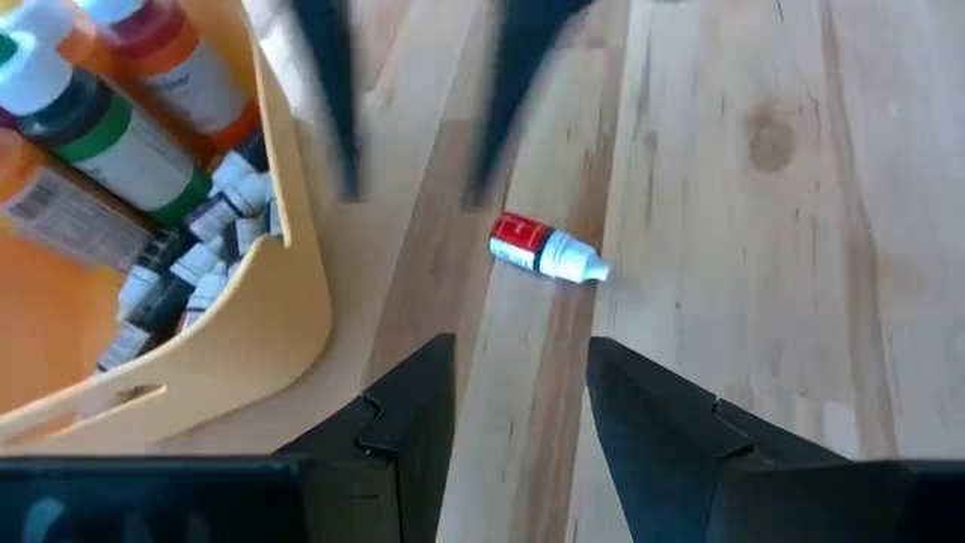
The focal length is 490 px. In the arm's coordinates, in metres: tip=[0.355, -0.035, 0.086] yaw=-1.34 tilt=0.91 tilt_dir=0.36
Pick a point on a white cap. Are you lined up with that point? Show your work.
White cap: pixel (551, 252)
Where the gripper would land if lowered straight down: (551, 441)
Error right in the image: about 0.006 m
Error up in the image: about 0.068 m
Image right, in the arm's axes = (cos(yaw), sin(yaw)) = (cos(-1.34), sin(-1.34)) = (0.229, -0.973)
Image up, in the arm's axes = (-sin(yaw), cos(yaw)) = (0.973, 0.229)
Move = error right * image right + error up * image up = 0.006 * (0.229, -0.973) + 0.068 * (0.973, 0.229) = (0.068, 0.010) m
Goal = tip + move = (0.355, -0.035) + (0.068, 0.010) = (0.423, -0.025) m
Length of the move = sqrt(0.068^2 + 0.010^2) = 0.069 m
Lined up (within 0.02 m)? 0.069 >= 0.02, so no
